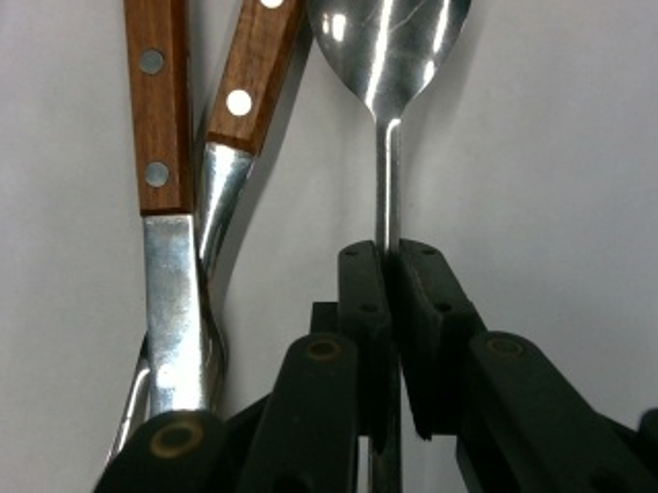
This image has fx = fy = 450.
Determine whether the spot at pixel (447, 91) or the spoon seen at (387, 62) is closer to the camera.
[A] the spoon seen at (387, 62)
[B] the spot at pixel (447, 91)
A
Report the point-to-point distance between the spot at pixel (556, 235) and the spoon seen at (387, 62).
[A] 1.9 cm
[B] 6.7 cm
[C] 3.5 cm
B
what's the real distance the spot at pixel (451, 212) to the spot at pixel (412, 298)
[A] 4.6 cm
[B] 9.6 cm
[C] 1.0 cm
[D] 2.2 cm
A
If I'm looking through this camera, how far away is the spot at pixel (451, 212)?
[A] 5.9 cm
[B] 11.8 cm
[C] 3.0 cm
B
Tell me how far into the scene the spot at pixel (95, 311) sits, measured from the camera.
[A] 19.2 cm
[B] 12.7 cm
B
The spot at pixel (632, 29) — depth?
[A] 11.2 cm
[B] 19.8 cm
A
